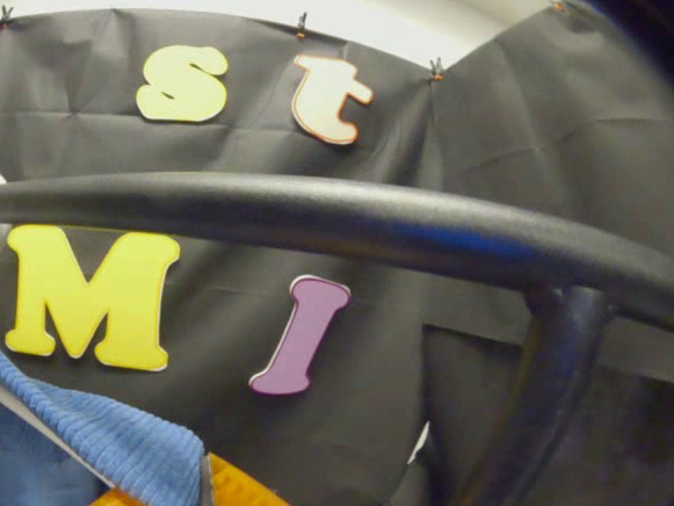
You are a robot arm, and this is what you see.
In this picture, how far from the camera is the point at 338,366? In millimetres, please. 748 mm or so.
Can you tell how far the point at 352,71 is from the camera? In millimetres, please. It's roughly 849 mm from the lens.
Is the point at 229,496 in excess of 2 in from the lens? Yes
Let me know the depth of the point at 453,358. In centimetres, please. Around 70.5 cm.
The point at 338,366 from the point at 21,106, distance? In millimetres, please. About 936 mm, straight-line.
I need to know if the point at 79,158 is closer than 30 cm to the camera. No
